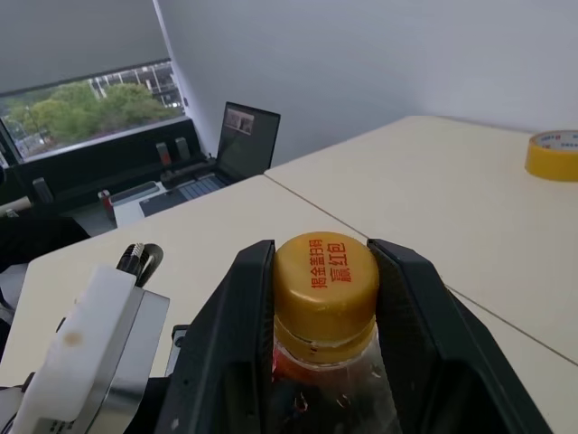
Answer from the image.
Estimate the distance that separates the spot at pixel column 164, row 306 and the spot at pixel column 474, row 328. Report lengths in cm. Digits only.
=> 8.6
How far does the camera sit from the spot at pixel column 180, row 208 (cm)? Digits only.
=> 60.8
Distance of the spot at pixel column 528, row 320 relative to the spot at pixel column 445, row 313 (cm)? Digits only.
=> 27.1
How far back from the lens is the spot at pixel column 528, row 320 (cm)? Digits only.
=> 27.5
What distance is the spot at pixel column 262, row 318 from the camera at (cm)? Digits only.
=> 6.4
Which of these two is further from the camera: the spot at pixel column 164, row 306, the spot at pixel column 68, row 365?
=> spot at pixel column 164, row 306
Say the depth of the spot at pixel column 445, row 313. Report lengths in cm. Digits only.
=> 6.5
